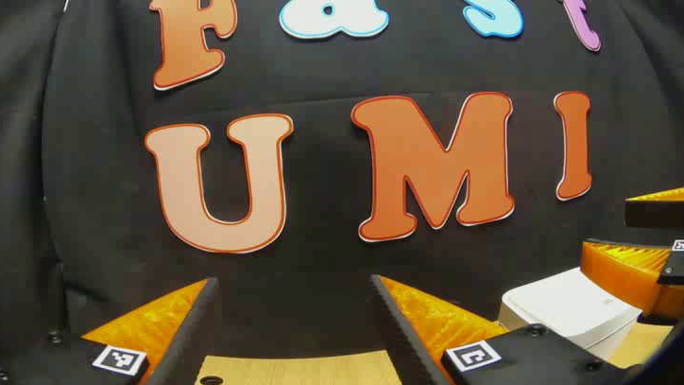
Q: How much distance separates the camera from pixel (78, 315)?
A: about 18.7 inches
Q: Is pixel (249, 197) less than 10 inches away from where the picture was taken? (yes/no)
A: no
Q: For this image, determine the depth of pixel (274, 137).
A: about 21.1 inches
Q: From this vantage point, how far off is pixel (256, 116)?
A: about 20.9 inches
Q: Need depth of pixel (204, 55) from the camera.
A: about 20.9 inches
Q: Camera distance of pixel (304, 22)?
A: about 21.0 inches
